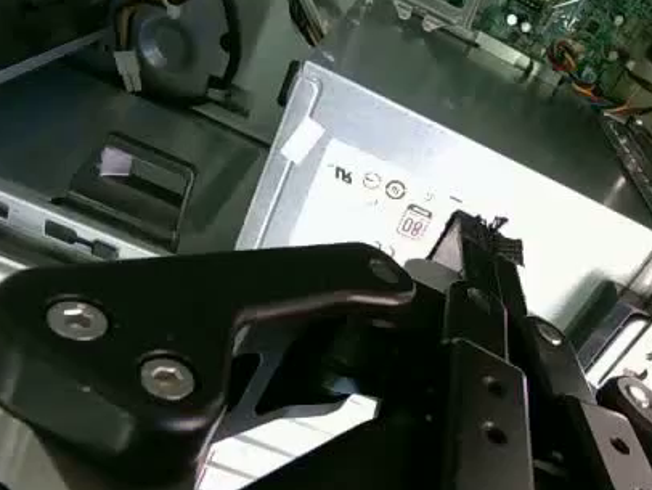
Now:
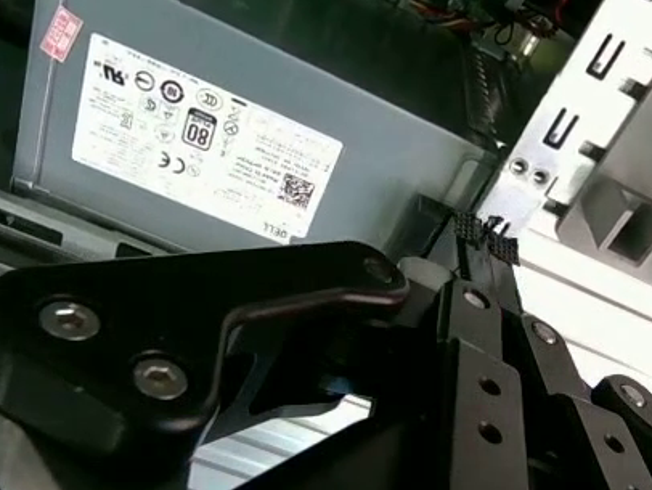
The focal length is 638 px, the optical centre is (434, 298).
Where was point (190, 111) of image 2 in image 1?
[409, 207]
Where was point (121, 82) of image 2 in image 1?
[349, 182]
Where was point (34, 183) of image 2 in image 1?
hidden
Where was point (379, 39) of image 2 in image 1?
[547, 122]
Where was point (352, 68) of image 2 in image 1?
[552, 165]
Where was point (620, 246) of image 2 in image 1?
out of view
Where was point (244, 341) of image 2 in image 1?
on the gripper
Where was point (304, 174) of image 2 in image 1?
hidden
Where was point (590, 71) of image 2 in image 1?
out of view
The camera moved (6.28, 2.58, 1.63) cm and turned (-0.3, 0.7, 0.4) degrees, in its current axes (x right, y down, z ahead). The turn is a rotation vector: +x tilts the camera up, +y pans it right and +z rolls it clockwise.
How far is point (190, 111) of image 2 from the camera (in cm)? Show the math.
Same point in image 1: (409, 207)
Lens distortion: small
With the camera's turn undone = (409, 207) rotated by (0.3, -0.7, -0.4) degrees = (401, 204)
Parallax in x = 401 − 190 = 211 px
Pixels from centre = 401 − 434 = -33 px
Depth = (focal length × move right − pixels from centre × move ahead) / parallax = (638 × 6.28 − (-33) × 1.63) / 211 = (4006.64 − (-53.79)) / 211 = 4060.43 / 211 = 19.2 cm
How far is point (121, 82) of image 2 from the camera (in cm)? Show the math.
Same point in image 1: (349, 182)
Lens distortion: small
With the camera's turn undone = (349, 182) rotated by (0.3, -0.7, -0.4) degrees = (340, 179)
Parallax in x = 340 − 121 = 219 px
Pixels from centre = 340 − 434 = -94 px
Depth = (focal length × move right − pixels from centre × move ahead) / parallax = (638 × 6.28 − (-94) × 1.63) / 219 = (4006.64 − (-153.22)) / 219 = 4159.86 / 219 = 19.0 cm
